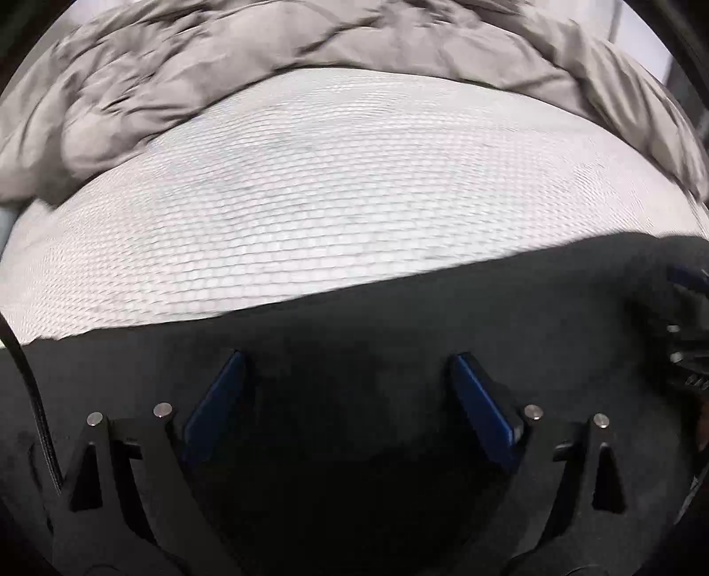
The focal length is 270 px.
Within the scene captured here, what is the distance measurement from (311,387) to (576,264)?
173 millimetres

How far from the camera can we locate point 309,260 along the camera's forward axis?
14.3 centimetres

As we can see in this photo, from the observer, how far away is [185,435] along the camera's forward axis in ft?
0.200

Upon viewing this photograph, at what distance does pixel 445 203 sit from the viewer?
15.9 centimetres

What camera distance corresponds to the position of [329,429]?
4.14 inches

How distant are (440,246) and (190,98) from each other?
0.379 meters

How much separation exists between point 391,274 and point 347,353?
1.76 inches

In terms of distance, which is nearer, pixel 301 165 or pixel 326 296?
pixel 326 296

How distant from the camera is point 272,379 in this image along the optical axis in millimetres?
115

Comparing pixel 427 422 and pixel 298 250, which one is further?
pixel 298 250

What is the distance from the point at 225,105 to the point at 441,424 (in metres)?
0.408

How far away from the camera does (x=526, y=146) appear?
0.200 meters

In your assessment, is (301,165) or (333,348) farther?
(301,165)

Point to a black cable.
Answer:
(37,402)

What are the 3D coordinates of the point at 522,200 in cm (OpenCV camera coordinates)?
(12.5, -5.9, 15.9)

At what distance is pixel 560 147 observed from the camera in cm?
20.8

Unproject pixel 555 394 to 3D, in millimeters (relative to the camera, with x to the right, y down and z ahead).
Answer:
(104, 55, 99)

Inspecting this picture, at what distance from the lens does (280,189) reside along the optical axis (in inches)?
6.86
